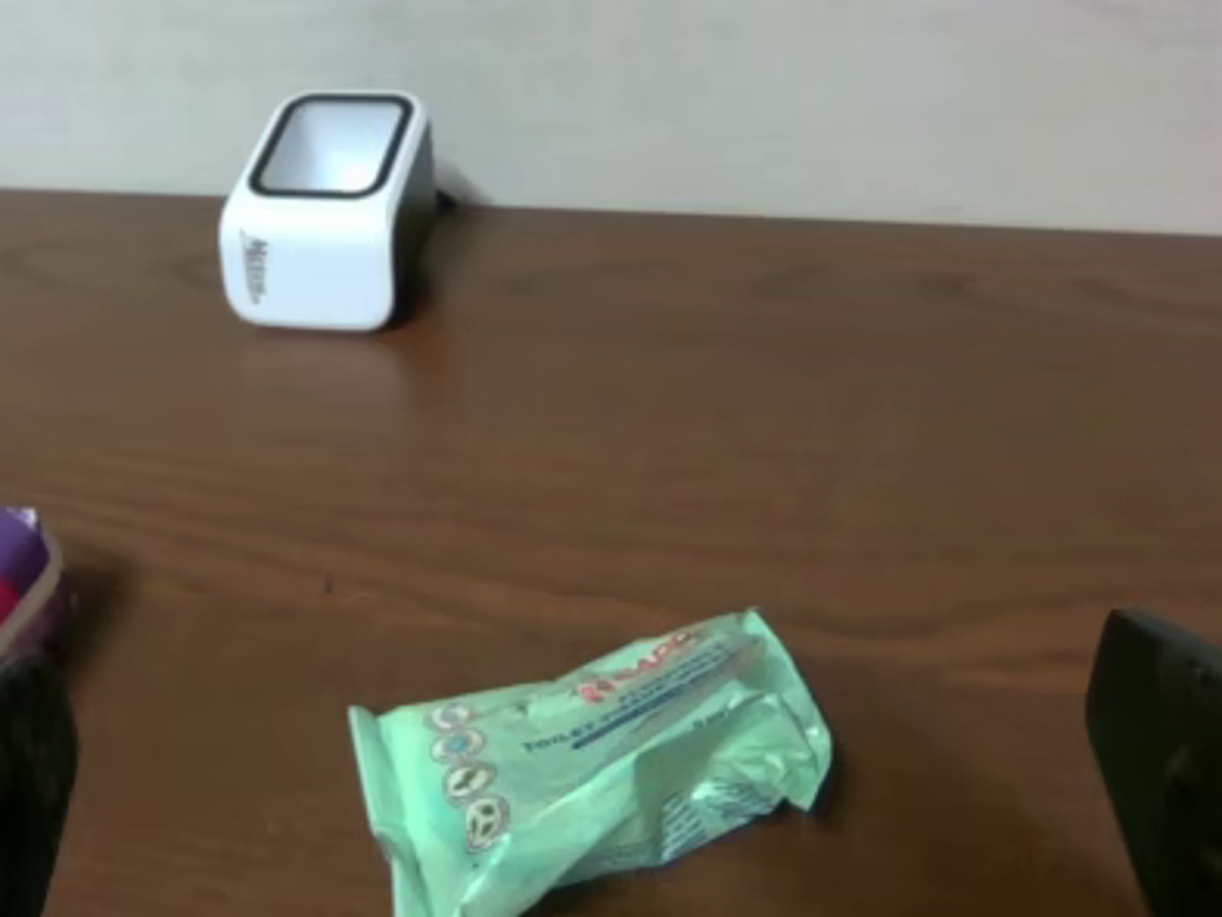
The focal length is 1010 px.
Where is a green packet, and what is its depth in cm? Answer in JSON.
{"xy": [555, 781], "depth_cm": 24.3}
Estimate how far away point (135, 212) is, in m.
0.643
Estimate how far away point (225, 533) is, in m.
0.374
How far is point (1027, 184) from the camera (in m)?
0.567
